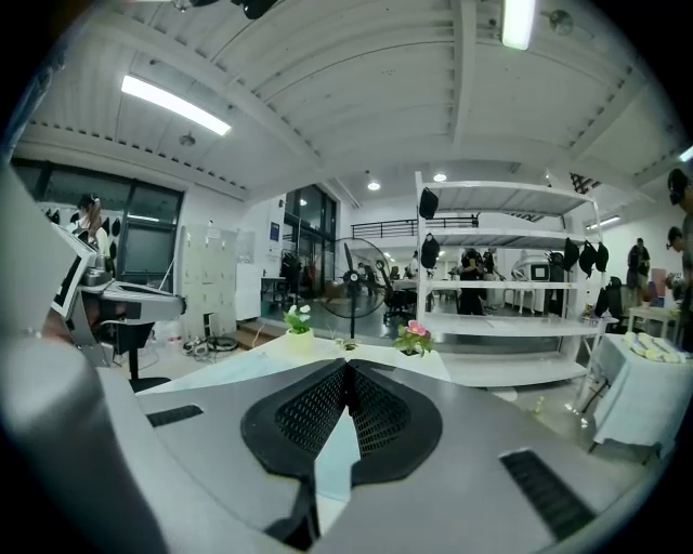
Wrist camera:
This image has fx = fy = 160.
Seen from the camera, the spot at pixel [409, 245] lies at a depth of 680 centimetres.
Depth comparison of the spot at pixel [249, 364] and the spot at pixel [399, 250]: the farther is the spot at pixel [399, 250].
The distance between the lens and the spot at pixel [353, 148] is 196 centimetres.
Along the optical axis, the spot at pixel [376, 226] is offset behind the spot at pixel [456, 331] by 634 centimetres.
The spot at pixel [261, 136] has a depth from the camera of 159 centimetres.
